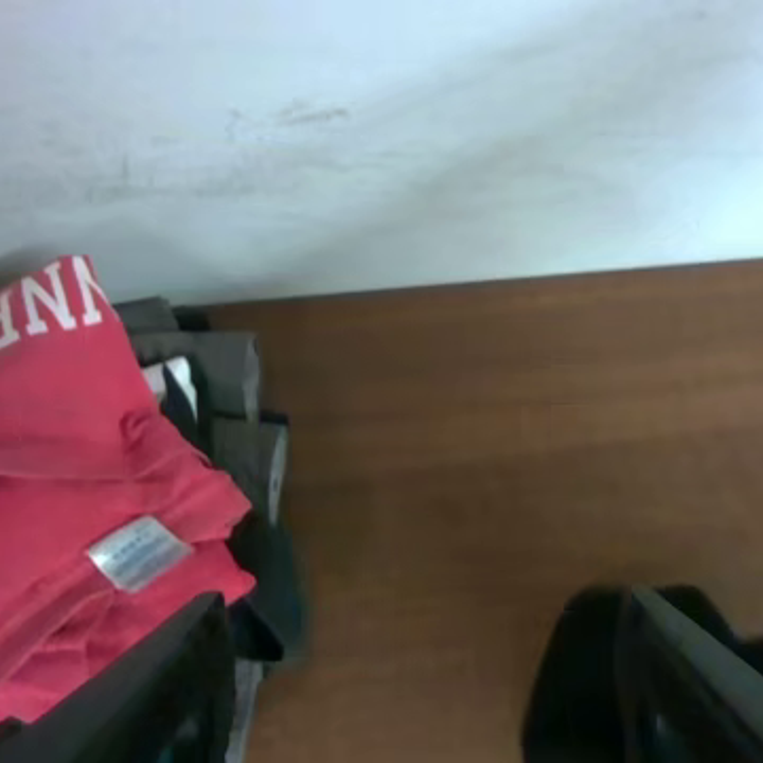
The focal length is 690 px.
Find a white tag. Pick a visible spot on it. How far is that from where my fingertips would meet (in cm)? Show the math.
Where the fingertips would meet: pixel (422, 625), depth ≈ 9.5 cm
White tag: pixel (138, 552), depth ≈ 31.8 cm
Forward = object depth − fingertip depth = 31.8 − 9.5 = 22.3 cm
Right of the fingertips ≈ -13.4 cm
Down from the fingertips ≈ 4.5 cm
Distance = √(forward² + right² + down²) = √(22.3² + (-13.4)² + 4.5²) = 26.4 cm
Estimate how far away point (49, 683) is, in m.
0.28
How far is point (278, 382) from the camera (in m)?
0.49
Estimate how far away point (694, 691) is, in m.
0.07
